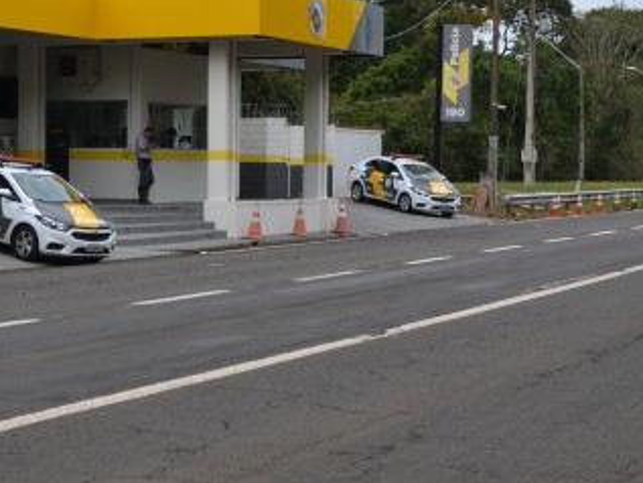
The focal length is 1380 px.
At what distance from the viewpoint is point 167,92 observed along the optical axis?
3371 cm

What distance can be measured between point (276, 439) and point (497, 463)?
1368mm

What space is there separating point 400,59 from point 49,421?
66.5 m

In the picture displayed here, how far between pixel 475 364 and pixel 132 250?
15.3 meters

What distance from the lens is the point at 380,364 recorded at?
1182 cm

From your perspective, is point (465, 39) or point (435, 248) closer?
point (435, 248)

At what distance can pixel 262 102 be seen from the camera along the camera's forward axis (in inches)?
2005

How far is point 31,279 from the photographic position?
66.4 ft

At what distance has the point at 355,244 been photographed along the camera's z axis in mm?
30405

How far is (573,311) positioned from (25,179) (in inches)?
448

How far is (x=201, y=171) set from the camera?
33.9 m

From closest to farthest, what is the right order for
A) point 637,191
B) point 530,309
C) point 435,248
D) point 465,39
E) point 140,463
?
1. point 140,463
2. point 530,309
3. point 435,248
4. point 465,39
5. point 637,191

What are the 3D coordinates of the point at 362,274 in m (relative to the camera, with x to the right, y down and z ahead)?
(0.61, 0.51, 21.23)

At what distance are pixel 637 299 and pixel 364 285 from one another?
146 inches

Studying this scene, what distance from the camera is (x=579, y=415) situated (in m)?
9.83

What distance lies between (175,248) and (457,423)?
18.6m

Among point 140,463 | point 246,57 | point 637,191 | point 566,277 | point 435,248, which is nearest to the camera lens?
point 140,463

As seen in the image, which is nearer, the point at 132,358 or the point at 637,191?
the point at 132,358

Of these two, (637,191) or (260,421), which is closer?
(260,421)

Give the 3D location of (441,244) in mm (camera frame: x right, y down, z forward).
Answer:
(2537, 64, 29961)

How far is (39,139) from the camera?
106ft

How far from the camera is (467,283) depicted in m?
19.8

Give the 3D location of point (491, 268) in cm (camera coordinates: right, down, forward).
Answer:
(271, 44, 2251)
